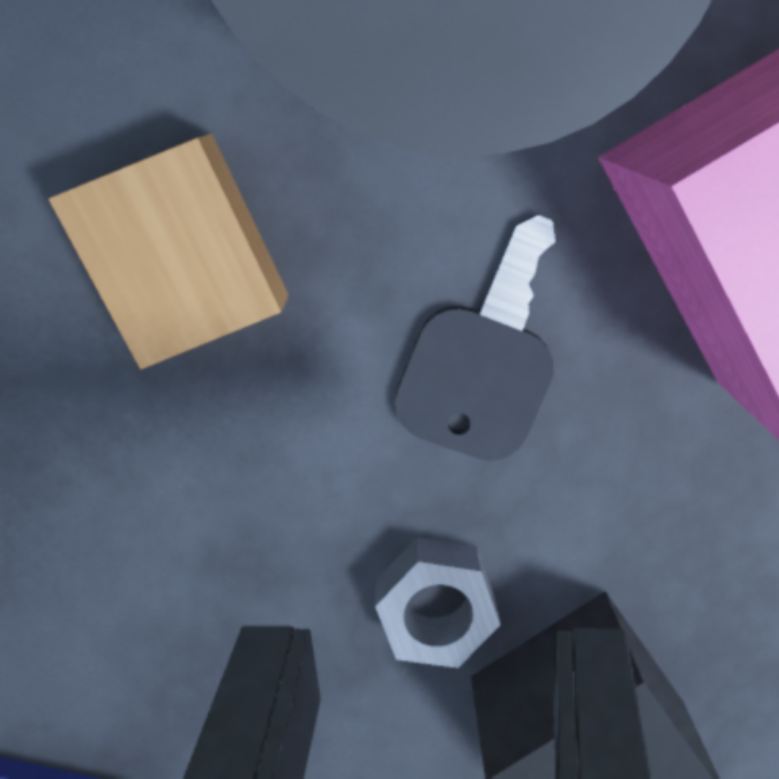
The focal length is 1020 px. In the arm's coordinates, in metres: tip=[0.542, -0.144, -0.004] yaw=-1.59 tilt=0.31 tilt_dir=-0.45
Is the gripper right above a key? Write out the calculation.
Key: at (482, 361)
Going straight down, the gripper lands at: (418, 457)
Error right in the picture ≈ 0.011 m
Error up in the picture ≈ 0.018 m
Picture right, in the arm's axes = (cos(yaw), sin(yaw)) = (cos(-1.59), sin(-1.59)) = (-0.019, -1.000)
Picture up, in the arm's axes = (-sin(yaw), cos(yaw)) = (1.000, -0.019)
Move = error right * picture right + error up * picture up = 0.011 * (-0.019, -1.000) + 0.018 * (1.000, -0.019) = (0.018, -0.011) m
New position = tip + move = (0.542, -0.144) + (0.018, -0.011) = (0.560, -0.155) m
Distance to move = sqrt(0.018^2 + (-0.011)^2) = 0.021 m
Lined up (within 0.02 m)? 0.021 >= 0.02, so no
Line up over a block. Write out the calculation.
Block: at (528, 706)
Going straight down, the gripper lands at: (418, 457)
Error right in the picture ≈ 0.017 m
Error up in the picture ≈ -0.040 m
Picture right, in the arm's axes = (cos(yaw), sin(yaw)) = (cos(-1.59), sin(-1.59)) = (-0.019, -1.000)
Picture up, in the arm's axes = (-sin(yaw), cos(yaw)) = (1.000, -0.019)
Move = error right * picture right + error up * picture up = 0.017 * (-0.019, -1.000) + (-0.040) * (1.000, -0.019) = (-0.040, -0.016) m
New position = tip + move = (0.542, -0.144) + (-0.040, -0.016) = (0.502, -0.160) m
Distance to move = sqrt((-0.040)^2 + (-0.016)^2) = 0.043 m
Lined up before moving (within 0.02 m)? 0.043 >= 0.02, so no
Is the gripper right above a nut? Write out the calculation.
Nut: at (445, 630)
Going straight down, the gripper lands at: (418, 457)
Error right in the picture ≈ 0.004 m
Error up in the picture ≈ -0.032 m
Picture right, in the arm's axes = (cos(yaw), sin(yaw)) = (cos(-1.59), sin(-1.59)) = (-0.019, -1.000)
Picture up, in the arm's axes = (-sin(yaw), cos(yaw)) = (1.000, -0.019)
Move = error right * picture right + error up * picture up = 0.004 * (-0.019, -1.000) + (-0.032) * (1.000, -0.019) = (-0.032, -0.003) m
New position = tip + move = (0.542, -0.144) + (-0.032, -0.003) = (0.510, -0.147) m
Distance to move = sqrt((-0.032)^2 + (-0.003)^2) = 0.032 m
Lined up (within 0.02 m)? 0.032 >= 0.02, so no
